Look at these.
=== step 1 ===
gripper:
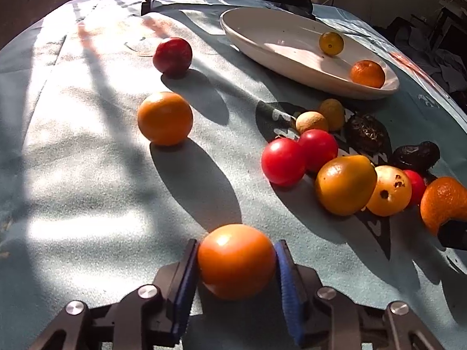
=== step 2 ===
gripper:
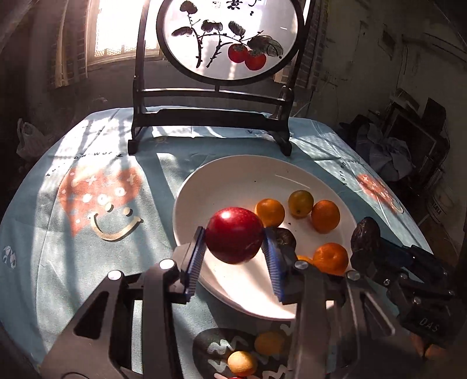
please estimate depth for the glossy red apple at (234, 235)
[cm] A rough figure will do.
roughly 10 cm
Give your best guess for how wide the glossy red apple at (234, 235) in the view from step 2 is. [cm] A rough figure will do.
roughly 4 cm
